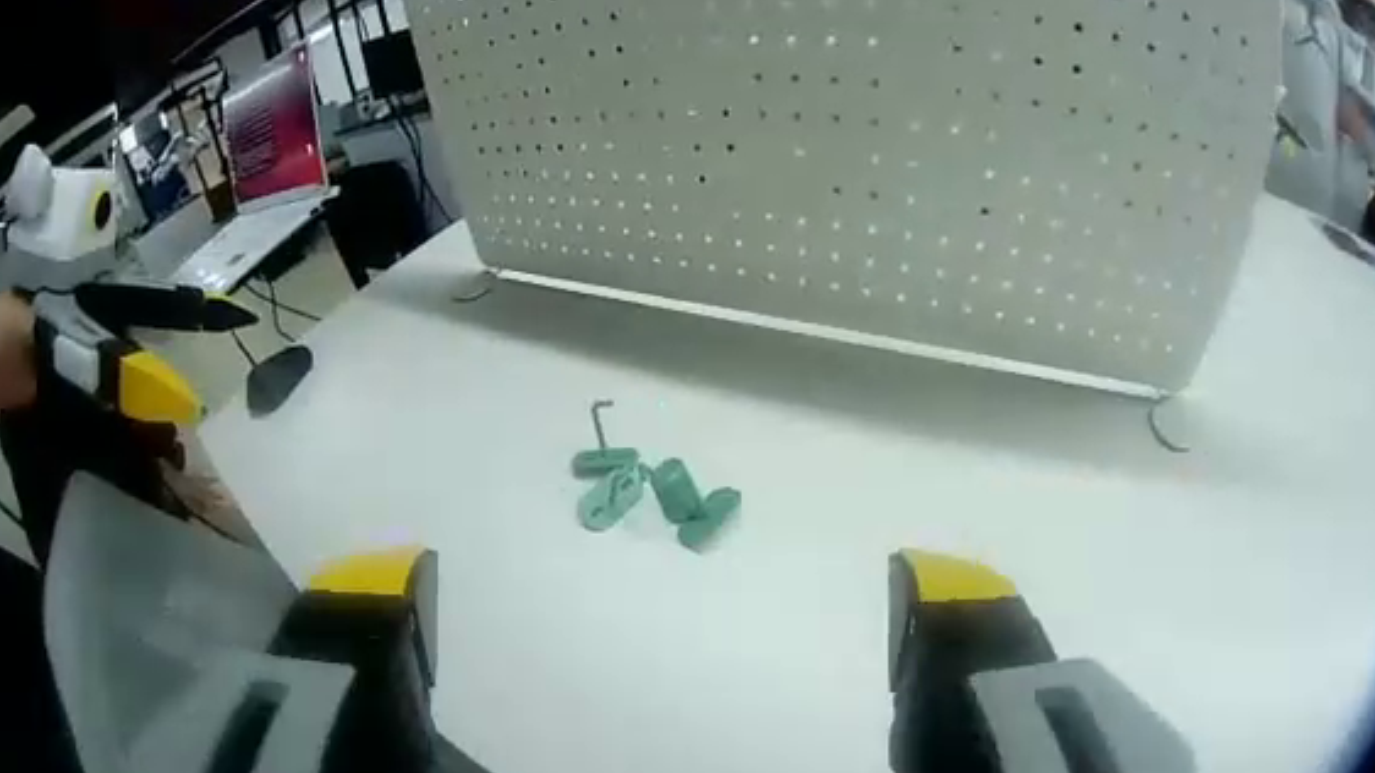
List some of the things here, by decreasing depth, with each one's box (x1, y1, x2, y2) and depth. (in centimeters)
- large black monitor: [362, 29, 423, 98], 238.2 cm
- laptop: [174, 46, 335, 294], 65.3 cm
- black computer mouse: [247, 345, 313, 416], 44.5 cm
- green plastic part: [570, 448, 639, 479], 33.3 cm
- green plastic part: [577, 467, 643, 531], 30.7 cm
- green plastic part: [648, 457, 702, 523], 29.6 cm
- green plastic part: [678, 487, 741, 553], 28.1 cm

